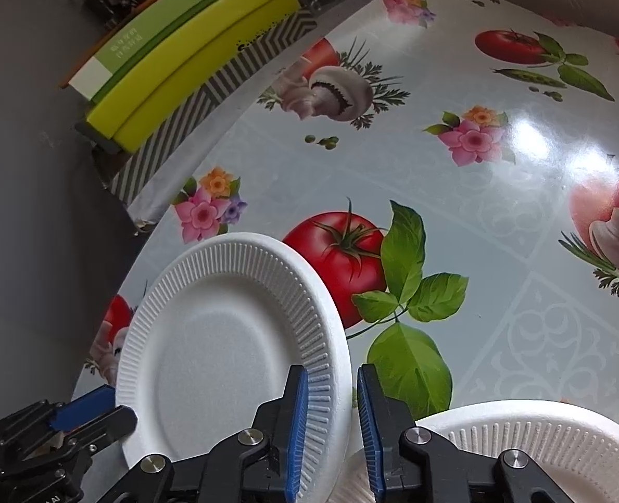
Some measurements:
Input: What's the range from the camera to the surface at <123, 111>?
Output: I'd say 26.3 cm.
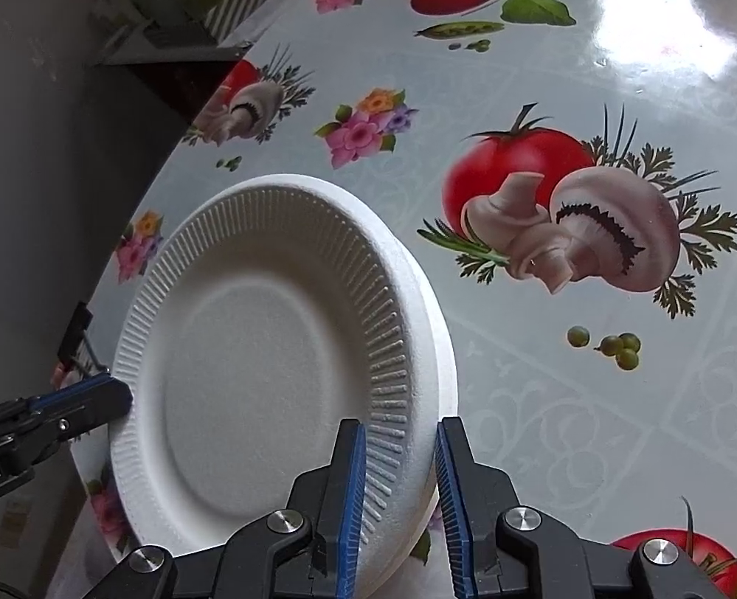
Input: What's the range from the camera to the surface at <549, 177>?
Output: I'd say 16.8 cm.
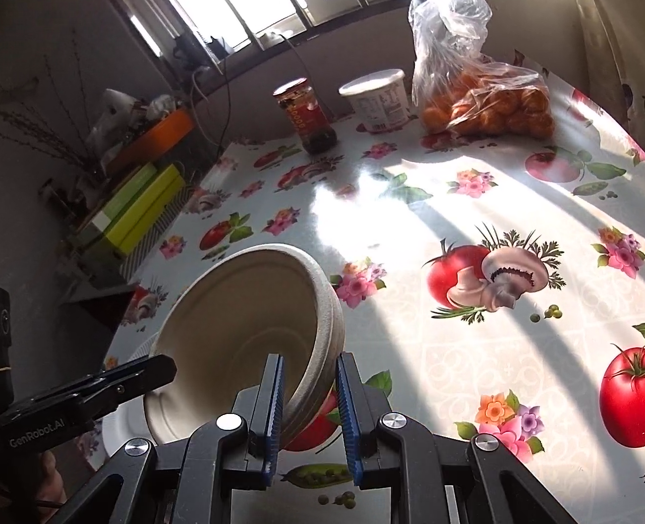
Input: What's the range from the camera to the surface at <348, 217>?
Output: I'd say 35.0 cm.
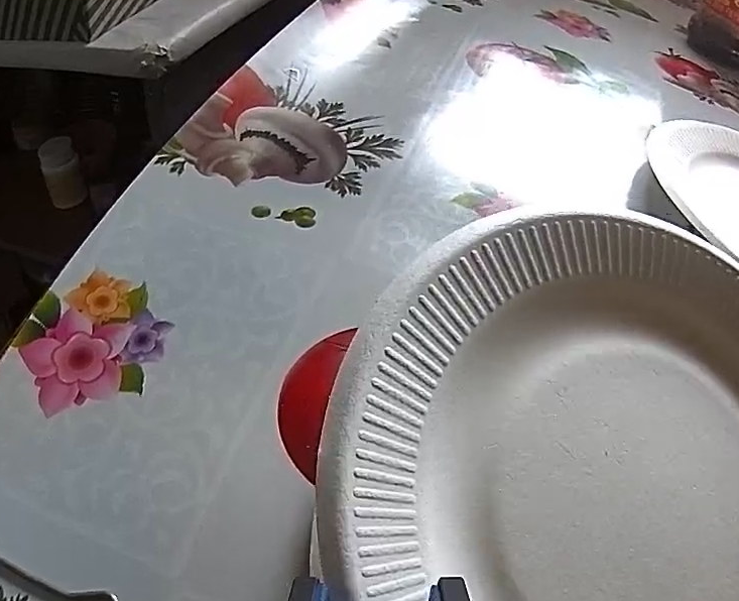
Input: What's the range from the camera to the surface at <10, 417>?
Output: I'd say 17.5 cm.
